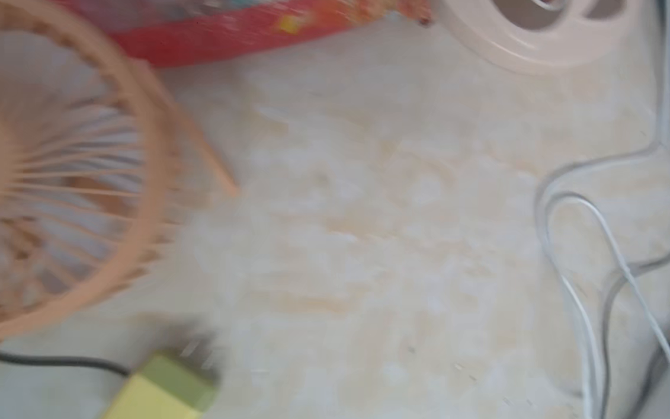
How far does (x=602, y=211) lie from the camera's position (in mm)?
287

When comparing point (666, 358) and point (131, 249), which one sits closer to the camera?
point (131, 249)

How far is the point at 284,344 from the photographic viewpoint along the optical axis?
258 millimetres

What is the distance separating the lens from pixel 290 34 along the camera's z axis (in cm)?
26.5

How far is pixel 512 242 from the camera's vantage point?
0.278 metres

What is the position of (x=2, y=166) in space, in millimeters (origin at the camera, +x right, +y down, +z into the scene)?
(-123, -16, 185)

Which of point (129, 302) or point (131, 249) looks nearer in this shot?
point (131, 249)

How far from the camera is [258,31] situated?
26.0cm

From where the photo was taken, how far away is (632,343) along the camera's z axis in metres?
0.280

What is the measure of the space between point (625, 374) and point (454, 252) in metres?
0.174

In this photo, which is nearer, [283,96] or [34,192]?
[34,192]

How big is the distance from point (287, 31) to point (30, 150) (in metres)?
0.143

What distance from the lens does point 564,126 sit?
0.948 feet

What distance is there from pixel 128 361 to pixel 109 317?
26 millimetres

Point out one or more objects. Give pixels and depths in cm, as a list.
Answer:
- beige marbled tabletop [407,206]: 27.2 cm
- small yellow cube-shaped plug adapter [153,409]: 23.4 cm

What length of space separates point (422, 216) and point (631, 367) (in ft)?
0.688

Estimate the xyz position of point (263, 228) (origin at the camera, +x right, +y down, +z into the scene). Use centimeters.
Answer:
(-4.1, 1.1, 26.3)

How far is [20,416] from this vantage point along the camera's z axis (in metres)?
0.251
